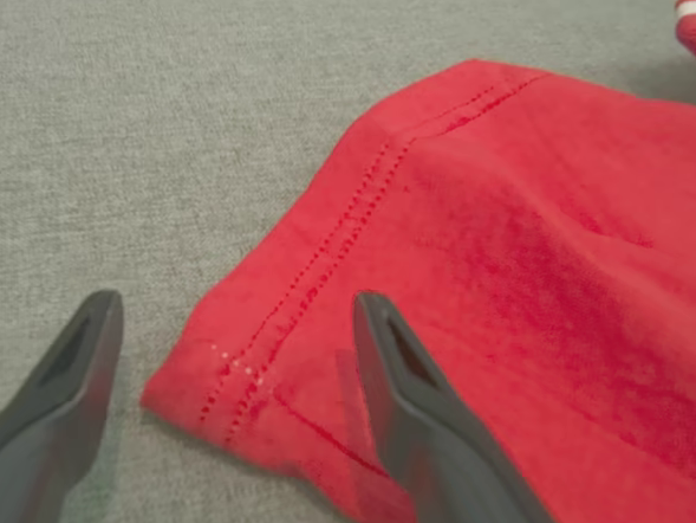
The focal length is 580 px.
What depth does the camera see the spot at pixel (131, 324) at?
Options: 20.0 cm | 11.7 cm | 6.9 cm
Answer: 11.7 cm
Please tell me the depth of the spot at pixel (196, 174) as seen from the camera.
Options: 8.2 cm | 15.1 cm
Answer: 15.1 cm
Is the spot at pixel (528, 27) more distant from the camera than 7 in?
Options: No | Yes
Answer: Yes
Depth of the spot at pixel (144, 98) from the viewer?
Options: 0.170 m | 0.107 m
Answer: 0.170 m
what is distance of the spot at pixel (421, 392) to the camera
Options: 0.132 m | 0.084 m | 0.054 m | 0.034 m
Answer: 0.084 m
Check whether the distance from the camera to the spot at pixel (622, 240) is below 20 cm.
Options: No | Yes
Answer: Yes
